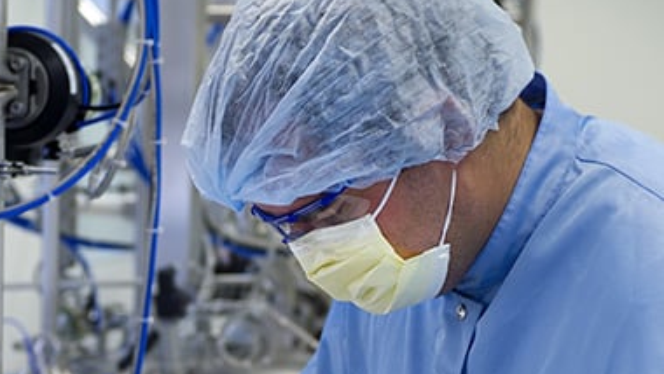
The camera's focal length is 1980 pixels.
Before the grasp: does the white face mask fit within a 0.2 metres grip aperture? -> Yes.
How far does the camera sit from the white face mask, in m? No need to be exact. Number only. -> 2.1
